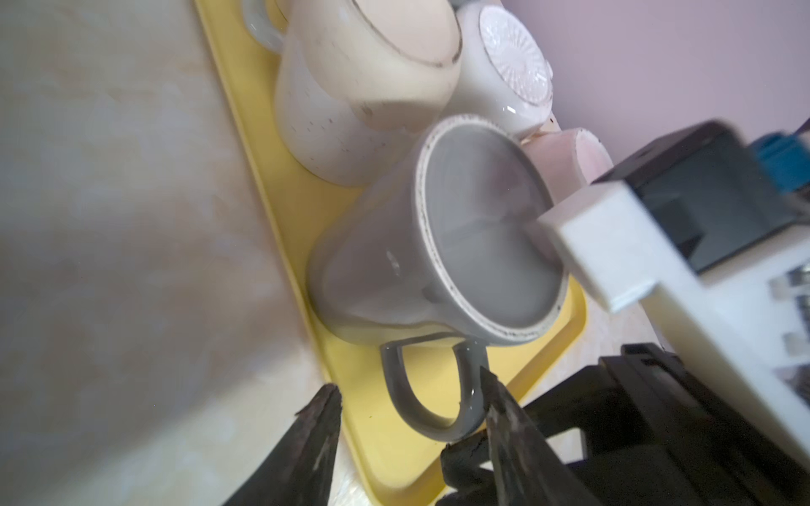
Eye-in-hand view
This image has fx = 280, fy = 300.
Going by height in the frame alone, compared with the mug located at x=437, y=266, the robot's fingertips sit lower.
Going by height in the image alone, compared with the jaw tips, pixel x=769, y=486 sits lower.
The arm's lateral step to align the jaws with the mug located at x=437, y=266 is 0.008 meters to the right.
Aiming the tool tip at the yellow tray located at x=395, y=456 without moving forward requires 0.008 meters to the left and 0.095 meters down.
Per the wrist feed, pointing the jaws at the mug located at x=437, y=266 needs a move up.
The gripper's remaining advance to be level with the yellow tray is 0.036 meters.
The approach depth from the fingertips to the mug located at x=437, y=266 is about 0.006 meters.
